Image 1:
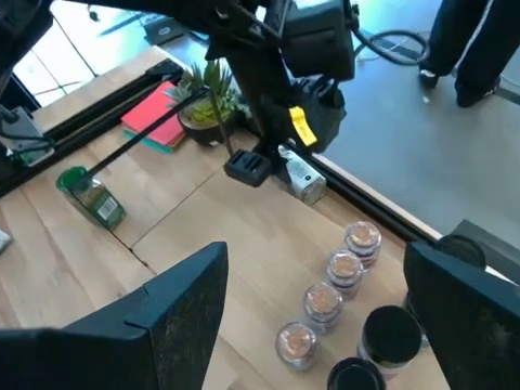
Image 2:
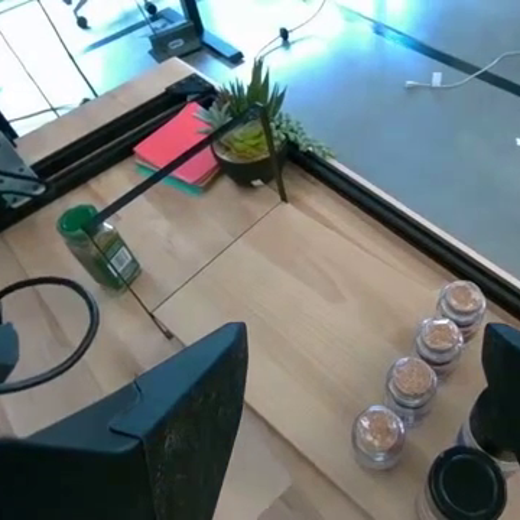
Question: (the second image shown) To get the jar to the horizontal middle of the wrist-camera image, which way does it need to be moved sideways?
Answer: right

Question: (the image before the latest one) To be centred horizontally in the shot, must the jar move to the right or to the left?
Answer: left

